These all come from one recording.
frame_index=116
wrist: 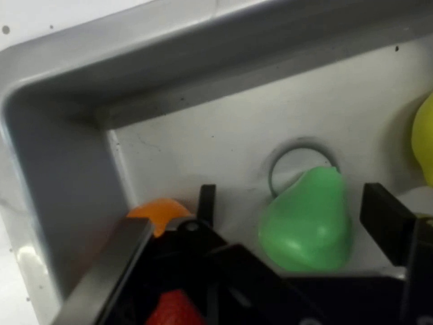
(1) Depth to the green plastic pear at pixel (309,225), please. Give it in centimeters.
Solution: about 13.5 centimetres
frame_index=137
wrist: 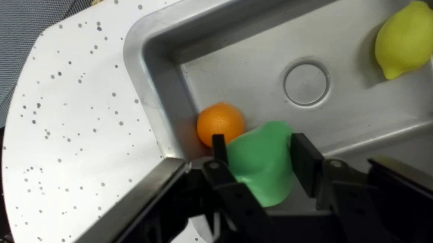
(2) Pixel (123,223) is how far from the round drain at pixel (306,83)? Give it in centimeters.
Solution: about 19.1 centimetres
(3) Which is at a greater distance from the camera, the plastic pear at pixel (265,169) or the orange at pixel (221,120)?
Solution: the orange
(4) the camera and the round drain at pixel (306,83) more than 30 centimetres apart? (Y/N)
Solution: N
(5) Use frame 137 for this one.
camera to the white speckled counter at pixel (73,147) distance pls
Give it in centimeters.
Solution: about 21.7 centimetres
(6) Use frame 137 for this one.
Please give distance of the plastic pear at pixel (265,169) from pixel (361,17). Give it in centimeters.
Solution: about 16.1 centimetres
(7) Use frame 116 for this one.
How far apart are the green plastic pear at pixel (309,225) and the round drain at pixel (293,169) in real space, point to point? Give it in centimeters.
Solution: about 4.0 centimetres
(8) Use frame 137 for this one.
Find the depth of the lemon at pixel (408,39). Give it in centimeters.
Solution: about 19.0 centimetres
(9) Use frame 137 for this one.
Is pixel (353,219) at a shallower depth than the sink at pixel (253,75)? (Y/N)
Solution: Y
